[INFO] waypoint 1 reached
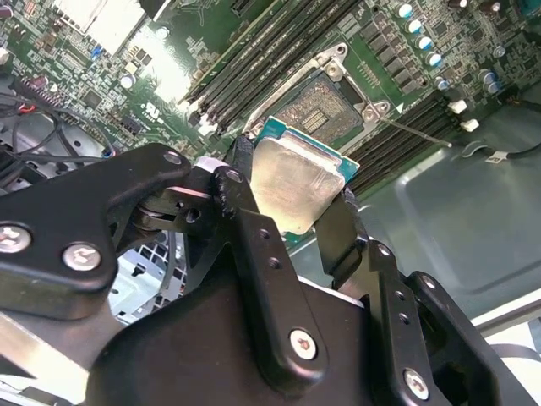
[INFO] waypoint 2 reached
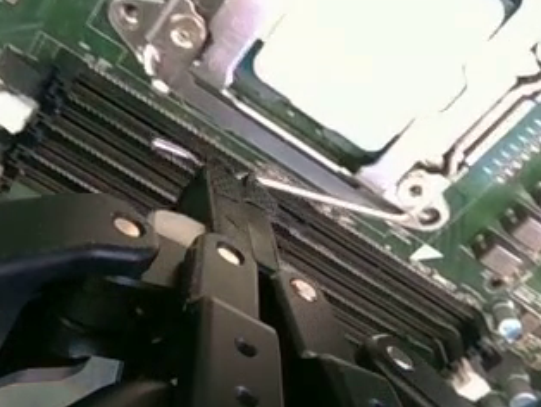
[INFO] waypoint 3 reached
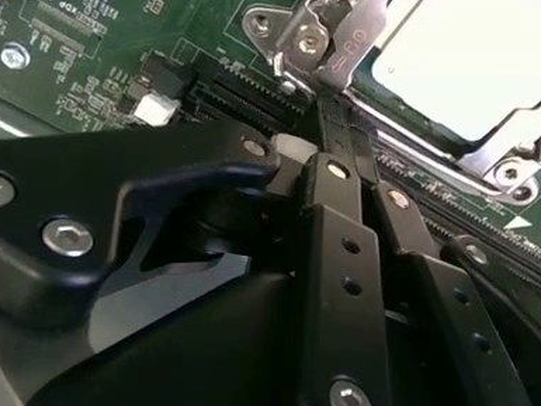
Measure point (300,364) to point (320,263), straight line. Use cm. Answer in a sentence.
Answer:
Point (320,263) lies at a distance from point (300,364) of about 2 centimeters.
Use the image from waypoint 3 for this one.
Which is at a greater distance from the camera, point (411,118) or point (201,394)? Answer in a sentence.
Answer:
Depth comparison of point (411,118) and point (201,394): the farther is point (411,118).
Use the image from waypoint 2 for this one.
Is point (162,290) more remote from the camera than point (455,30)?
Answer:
no
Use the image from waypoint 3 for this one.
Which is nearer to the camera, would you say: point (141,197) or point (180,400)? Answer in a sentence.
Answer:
For point (141,197) versus point (180,400), closer to the camera is point (180,400).
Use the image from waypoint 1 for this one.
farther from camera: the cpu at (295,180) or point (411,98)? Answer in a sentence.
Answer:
Out of the cpu at (295,180) and point (411,98), the one further from the camera is point (411,98).
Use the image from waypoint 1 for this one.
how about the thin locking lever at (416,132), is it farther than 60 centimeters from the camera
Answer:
no
